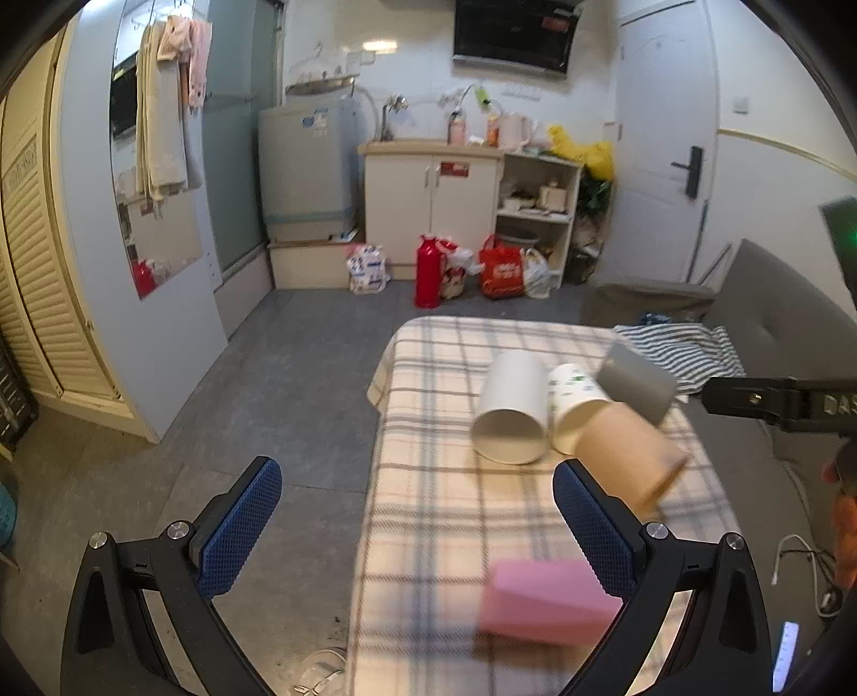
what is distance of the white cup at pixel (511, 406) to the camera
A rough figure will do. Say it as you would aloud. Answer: ten inches
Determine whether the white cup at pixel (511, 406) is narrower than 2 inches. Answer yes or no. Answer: no
